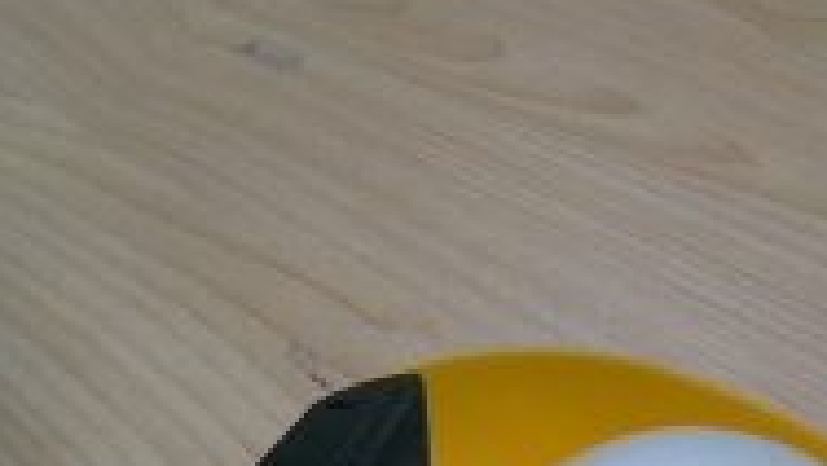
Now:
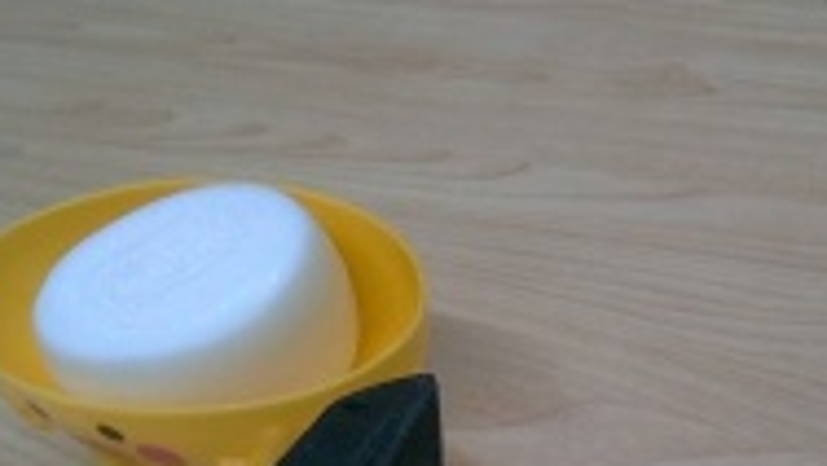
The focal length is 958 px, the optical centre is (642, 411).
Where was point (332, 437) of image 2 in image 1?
on the gripper
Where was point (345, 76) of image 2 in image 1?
[744, 36]
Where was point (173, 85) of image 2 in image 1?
out of view
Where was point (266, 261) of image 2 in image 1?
out of view
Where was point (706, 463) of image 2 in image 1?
out of view
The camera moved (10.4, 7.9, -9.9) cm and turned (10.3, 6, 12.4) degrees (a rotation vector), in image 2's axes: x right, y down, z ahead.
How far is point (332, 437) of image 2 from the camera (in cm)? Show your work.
Same point in image 1: it moves with the camera, so can't triangulate
Depth ≈ 8.9 cm
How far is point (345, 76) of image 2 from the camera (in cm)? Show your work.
Same point in image 1: (744, 36)
Lens distortion: small
With the camera's turn undone = (744, 36) rotated by (-10.3, -6, -12.4) degrees = (581, 221)
Parallax in x = 581 - 345 = 236 px
Pixels from centre = 581 - 642 = -61 px
Depth = (focal length * move right - pixels from centre * move ahead) / parallax = (958 * 10.4 - (-61) * (-9.9)) / 236 = (9963.2 - 603.9) / 236 = 9359.3 / 236 = 39.7 cm
